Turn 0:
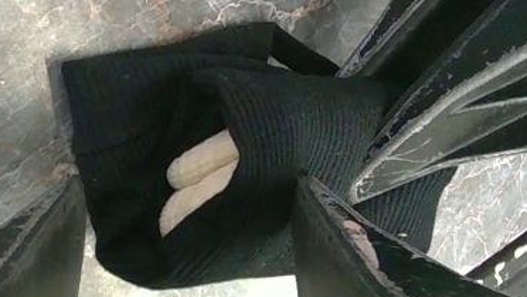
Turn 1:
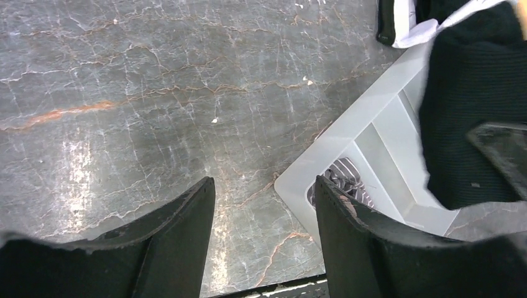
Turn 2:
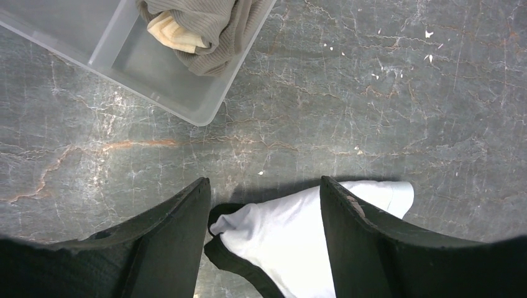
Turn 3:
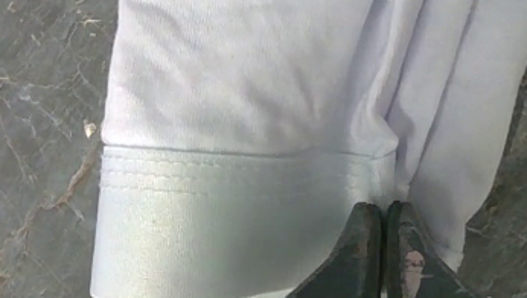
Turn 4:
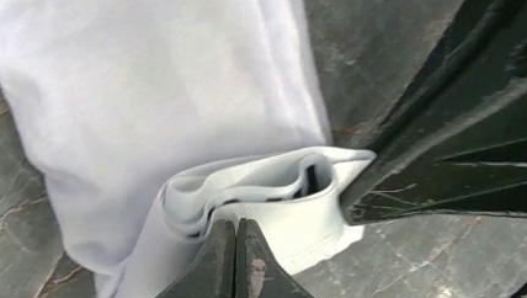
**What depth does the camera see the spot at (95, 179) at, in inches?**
6.0

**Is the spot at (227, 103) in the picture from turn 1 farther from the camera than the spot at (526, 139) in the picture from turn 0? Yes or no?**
Yes.

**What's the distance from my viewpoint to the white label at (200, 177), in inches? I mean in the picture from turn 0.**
5.8

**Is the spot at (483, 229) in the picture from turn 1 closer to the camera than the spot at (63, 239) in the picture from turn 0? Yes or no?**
No.

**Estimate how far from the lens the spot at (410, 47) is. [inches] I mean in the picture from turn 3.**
5.2

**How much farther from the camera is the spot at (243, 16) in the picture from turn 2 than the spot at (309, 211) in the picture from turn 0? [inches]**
2.0

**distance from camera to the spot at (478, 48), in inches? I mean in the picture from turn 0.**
5.6

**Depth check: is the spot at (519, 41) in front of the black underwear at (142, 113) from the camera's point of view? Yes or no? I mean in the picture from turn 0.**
Yes.

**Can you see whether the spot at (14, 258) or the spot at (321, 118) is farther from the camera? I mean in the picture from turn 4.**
spot at (321, 118)

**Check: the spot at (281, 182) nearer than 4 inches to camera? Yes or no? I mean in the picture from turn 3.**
No.

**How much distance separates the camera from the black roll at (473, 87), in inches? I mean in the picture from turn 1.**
5.4

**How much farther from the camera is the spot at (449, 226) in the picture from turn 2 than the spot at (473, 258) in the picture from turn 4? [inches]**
5.4

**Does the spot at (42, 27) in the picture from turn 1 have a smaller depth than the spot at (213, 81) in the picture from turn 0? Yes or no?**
No.

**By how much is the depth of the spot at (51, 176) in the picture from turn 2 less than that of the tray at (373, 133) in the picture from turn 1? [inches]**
5.1

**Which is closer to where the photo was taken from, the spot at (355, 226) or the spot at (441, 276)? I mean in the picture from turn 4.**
spot at (355, 226)

